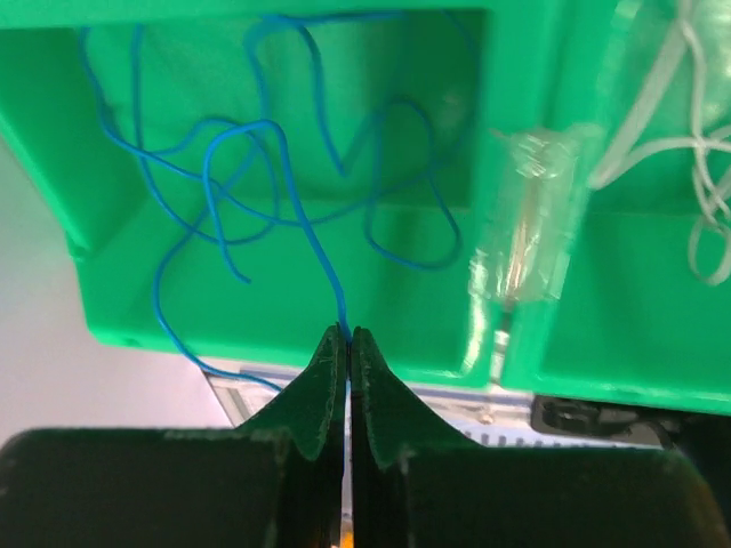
[request] How far does the camera sit from the spot at (x=115, y=54)?
(A) 14.0 inches
(B) 6.9 inches
(C) 57.5 inches
(D) 28.4 inches
[reply] (B) 6.9 inches
[request] How far off is the spot at (x=342, y=204) from whoever took this picture?
(A) 8.0 inches
(B) 3.8 inches
[reply] (A) 8.0 inches
[request] The spot at (x=107, y=401) — depth?
(A) 4.7 inches
(B) 9.7 inches
[reply] (B) 9.7 inches
[request] How far from the camera would you say the spot at (x=517, y=74) is?
(A) 5.1 inches
(B) 3.2 inches
(C) 1.3 inches
(D) 2.0 inches
[reply] (B) 3.2 inches
